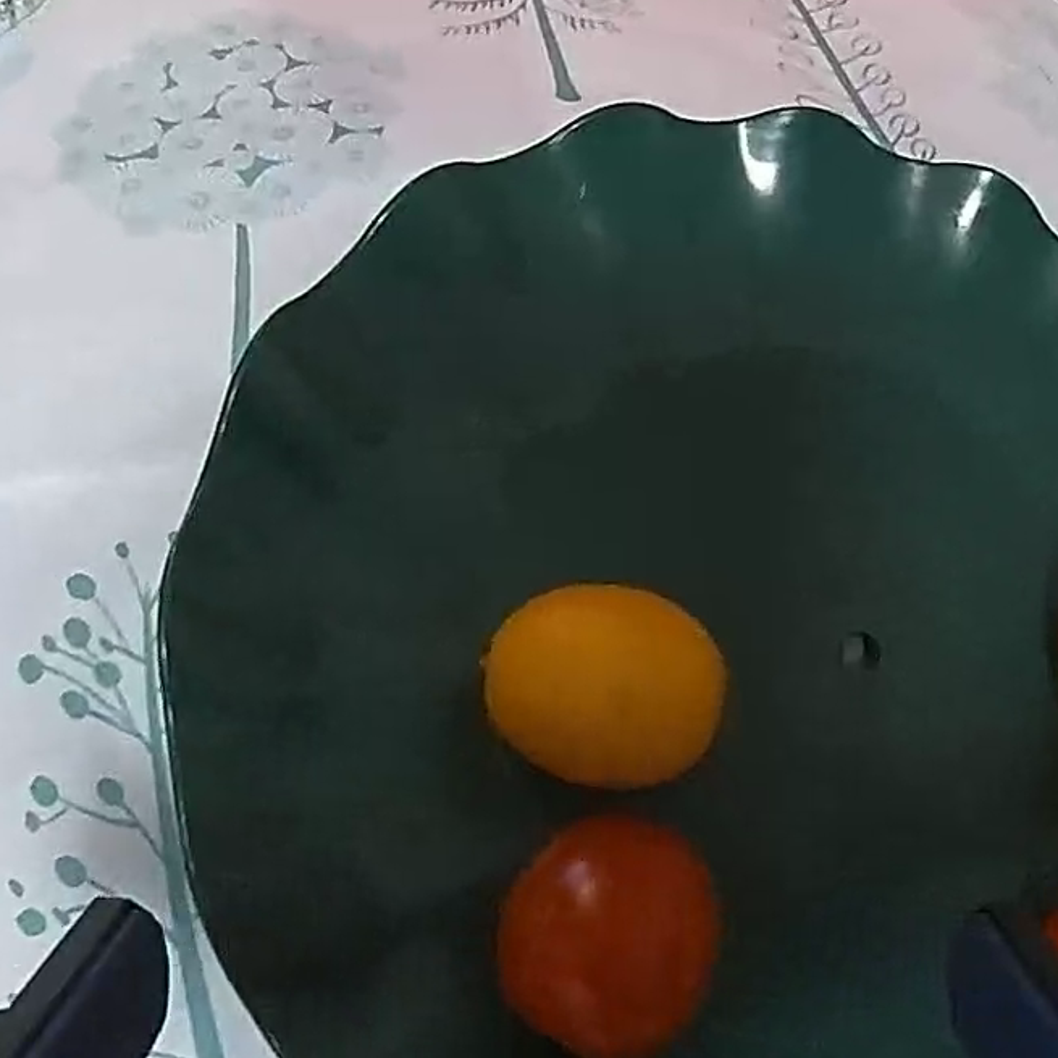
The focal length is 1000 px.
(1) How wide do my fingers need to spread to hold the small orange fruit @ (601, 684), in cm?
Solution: I'd put it at 3.6 centimeters.
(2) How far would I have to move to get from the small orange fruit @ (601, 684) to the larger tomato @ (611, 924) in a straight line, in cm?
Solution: Around 3.5 centimeters, point to point.
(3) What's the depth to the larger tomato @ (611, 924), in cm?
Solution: The depth is 13.3 centimeters.
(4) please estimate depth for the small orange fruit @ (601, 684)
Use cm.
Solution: Maybe 14.4 centimeters.
